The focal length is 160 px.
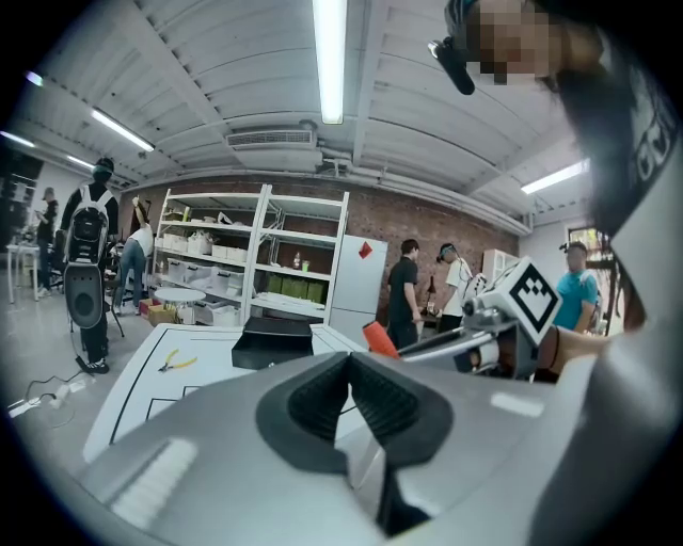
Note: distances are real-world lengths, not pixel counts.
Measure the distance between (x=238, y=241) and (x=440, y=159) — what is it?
10.818 ft

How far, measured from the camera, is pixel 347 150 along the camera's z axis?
6.791 ft

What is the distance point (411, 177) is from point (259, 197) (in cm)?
240.6

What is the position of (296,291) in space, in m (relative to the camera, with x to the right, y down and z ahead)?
(-0.602, 0.236, 1.959)

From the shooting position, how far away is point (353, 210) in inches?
94.71

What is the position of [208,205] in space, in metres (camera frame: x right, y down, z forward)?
(-2.306, -1.154, 2.141)

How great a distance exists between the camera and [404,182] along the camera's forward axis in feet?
6.645

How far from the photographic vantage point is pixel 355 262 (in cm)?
179.5

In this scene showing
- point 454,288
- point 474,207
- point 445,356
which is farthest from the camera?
point 474,207

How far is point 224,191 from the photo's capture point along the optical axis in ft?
7.706

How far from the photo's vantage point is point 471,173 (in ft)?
6.092

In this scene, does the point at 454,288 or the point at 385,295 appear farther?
the point at 385,295

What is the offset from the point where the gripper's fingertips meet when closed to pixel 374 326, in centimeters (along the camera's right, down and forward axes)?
(2.5, 0.6, 6.1)

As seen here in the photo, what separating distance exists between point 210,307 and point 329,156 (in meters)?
2.548

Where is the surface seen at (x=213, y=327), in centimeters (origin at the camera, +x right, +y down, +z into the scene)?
(-54.4, 23.1, 54.6)

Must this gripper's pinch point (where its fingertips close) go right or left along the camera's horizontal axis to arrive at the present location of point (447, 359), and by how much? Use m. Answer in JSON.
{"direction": "right", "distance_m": 0.087}

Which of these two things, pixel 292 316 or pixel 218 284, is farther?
pixel 292 316

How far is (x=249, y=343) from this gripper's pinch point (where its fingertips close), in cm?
54.5

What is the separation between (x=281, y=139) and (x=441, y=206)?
8.759 ft

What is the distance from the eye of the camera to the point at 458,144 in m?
1.442

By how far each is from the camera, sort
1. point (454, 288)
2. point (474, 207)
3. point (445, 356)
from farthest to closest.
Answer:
point (474, 207)
point (454, 288)
point (445, 356)

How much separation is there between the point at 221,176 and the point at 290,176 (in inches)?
57.12

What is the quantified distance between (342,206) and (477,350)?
5.998 feet

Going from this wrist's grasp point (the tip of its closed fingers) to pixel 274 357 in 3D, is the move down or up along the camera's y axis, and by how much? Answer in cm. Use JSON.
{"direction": "down", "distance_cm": 18.6}

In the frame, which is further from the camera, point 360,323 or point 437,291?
point 437,291

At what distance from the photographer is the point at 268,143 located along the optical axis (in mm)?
1628

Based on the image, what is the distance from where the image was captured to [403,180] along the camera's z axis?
199.3 cm
